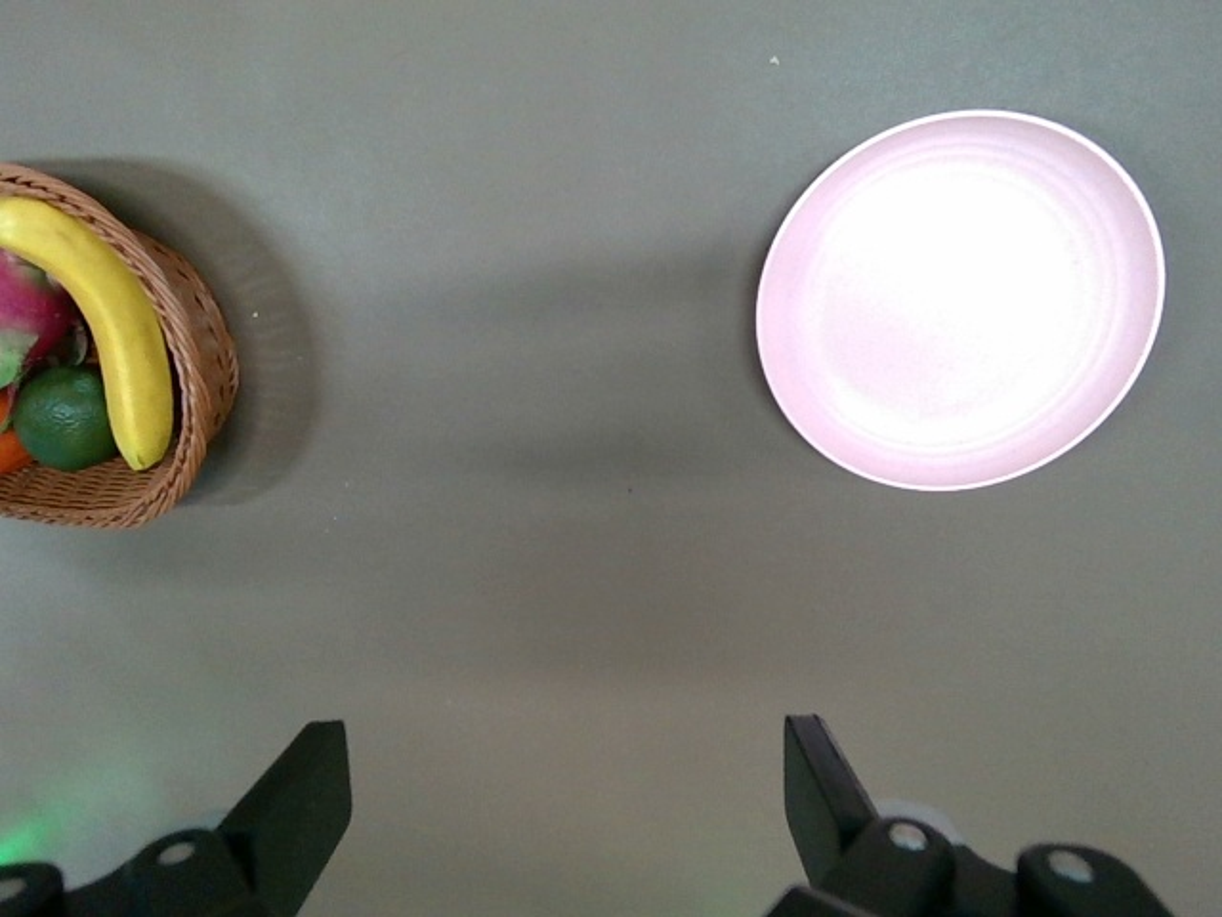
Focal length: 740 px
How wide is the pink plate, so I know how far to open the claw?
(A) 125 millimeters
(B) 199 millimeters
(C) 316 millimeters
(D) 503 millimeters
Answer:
(B) 199 millimeters
